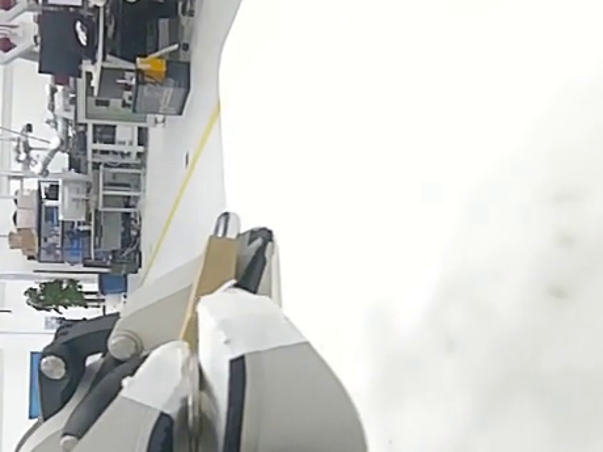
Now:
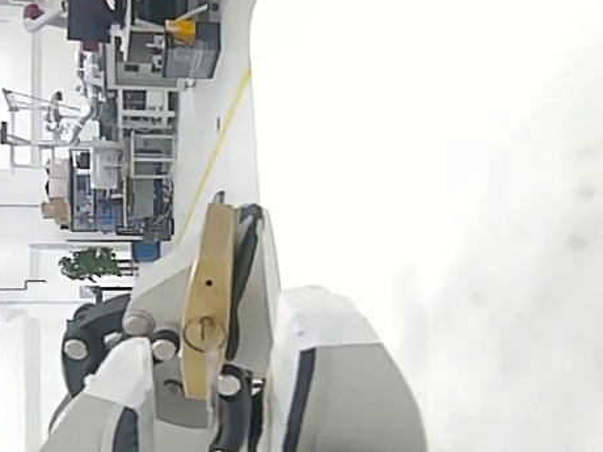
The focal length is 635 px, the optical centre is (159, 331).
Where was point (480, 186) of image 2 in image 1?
[452, 230]
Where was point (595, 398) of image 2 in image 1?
[573, 447]
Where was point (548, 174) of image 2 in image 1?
[522, 220]
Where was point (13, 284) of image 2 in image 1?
out of view
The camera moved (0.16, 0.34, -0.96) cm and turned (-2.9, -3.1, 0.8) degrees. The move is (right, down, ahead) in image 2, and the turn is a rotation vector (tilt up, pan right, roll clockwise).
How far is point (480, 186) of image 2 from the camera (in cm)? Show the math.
Match in image 1: (452, 230)
Lens distortion: small
Without the rotation = (452, 230) rotated by (2.9, 3.1, -0.8) degrees = (496, 189)
Disparity in x = 496 - 480 = 16 px
Pixels from centre = 496 - 159 = 337 px
Depth = (focal length · move right - pixels from centre · move ahead) / disparity = (635 · 0.16 - 337 · (-0.96)) / 16 = (101.6 - (-323.52)) / 16 = 425.12 / 16 = 26.6 cm
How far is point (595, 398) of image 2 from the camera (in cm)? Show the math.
Match in image 1: (573, 447)
Lens distortion: too large to triangulate
Depth ≈ 20.7 cm
